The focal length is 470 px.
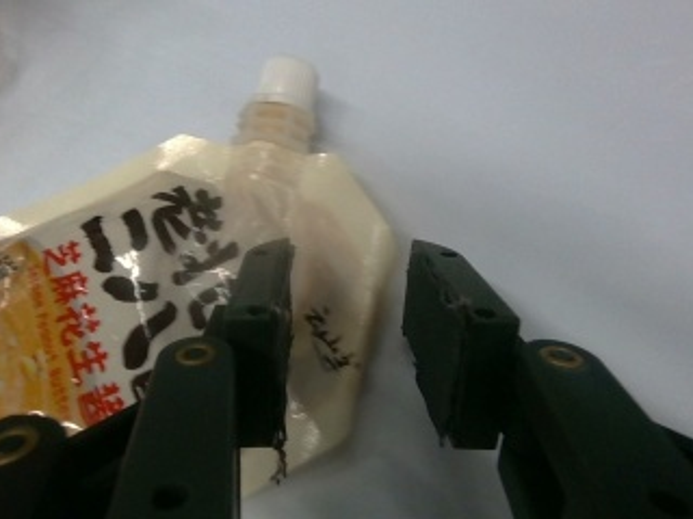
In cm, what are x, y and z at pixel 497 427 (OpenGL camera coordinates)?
(2.4, -2.7, -7.8)

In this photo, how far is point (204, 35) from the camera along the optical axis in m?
0.16

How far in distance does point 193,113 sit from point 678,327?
0.14 meters

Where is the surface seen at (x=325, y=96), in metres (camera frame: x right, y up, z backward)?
(-0.007, 0.052, -0.149)

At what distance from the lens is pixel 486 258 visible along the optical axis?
12.4 cm

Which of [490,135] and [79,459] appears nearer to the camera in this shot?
[79,459]

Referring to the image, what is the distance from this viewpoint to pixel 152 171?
12.7 centimetres

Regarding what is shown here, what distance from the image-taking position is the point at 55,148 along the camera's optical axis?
14.2cm

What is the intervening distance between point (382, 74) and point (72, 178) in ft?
0.34

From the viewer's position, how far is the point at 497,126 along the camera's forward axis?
14.2cm

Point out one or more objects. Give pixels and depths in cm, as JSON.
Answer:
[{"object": "white cap", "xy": [284, 76], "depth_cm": 12.4}]

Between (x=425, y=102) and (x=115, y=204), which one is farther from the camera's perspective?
(x=425, y=102)

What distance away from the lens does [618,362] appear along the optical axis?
0.11 m

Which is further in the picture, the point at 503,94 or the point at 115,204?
the point at 503,94

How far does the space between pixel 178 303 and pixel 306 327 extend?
3.0cm

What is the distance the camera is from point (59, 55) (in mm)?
161

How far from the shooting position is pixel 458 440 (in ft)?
0.26

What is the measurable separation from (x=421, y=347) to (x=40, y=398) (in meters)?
0.08
